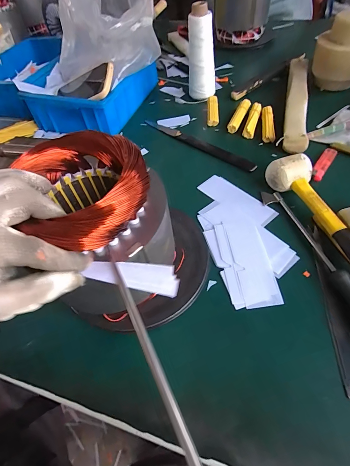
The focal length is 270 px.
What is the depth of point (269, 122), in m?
0.515
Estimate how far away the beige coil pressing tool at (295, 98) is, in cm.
56.5
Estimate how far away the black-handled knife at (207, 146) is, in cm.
52.9
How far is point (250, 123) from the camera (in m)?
0.533
